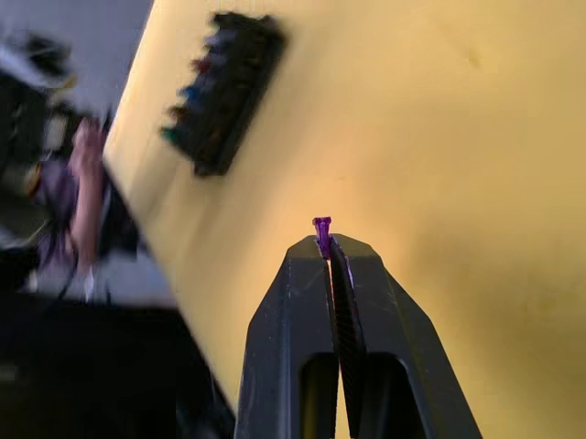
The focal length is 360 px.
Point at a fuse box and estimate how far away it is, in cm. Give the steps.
Pixel: (224, 87)
Endpoints: (195, 77), (257, 106)
Apparent size = sqrt((257 - 195)**2 + (106 - 77)**2) = 68 px
Actual size ~ 4.1 cm
Distance = focal length * actual size / apparent size = 360 * 4.1 / 68 = 21.7 cm
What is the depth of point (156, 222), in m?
0.32
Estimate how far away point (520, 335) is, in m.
0.09
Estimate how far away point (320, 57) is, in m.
0.19
